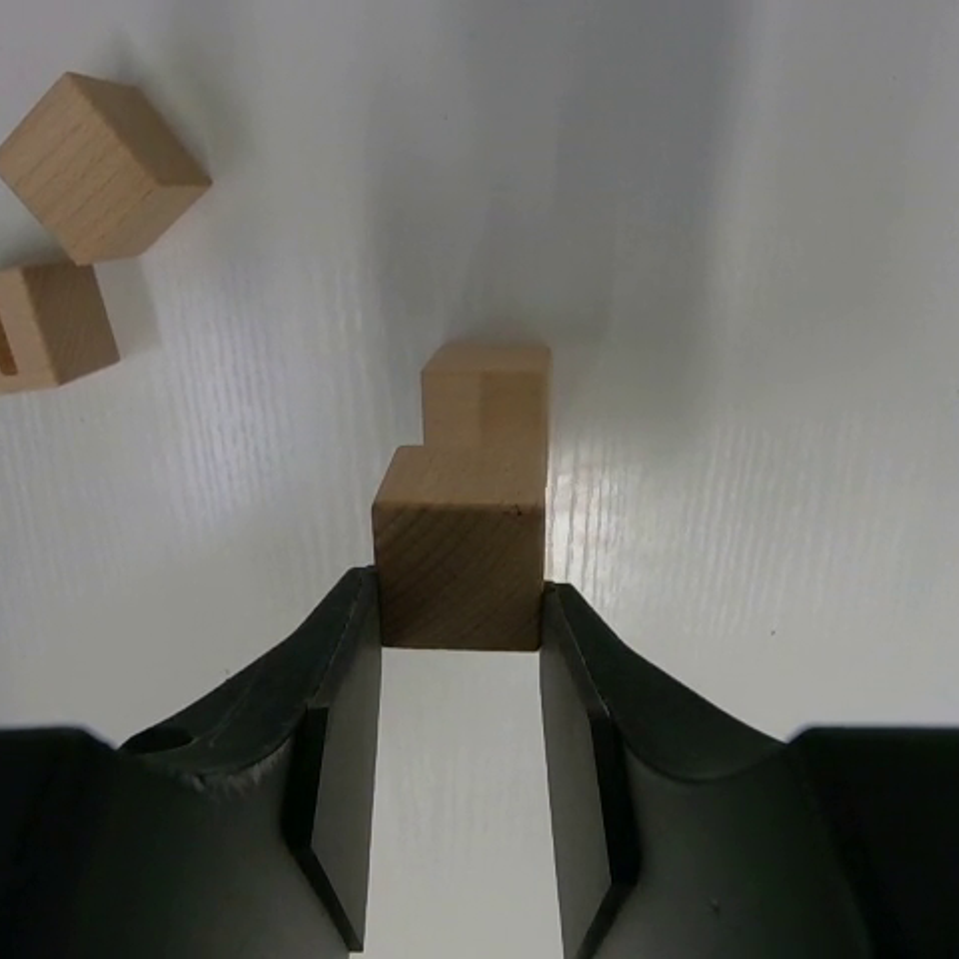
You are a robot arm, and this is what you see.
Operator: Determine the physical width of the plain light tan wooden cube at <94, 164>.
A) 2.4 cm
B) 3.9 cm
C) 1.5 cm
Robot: B
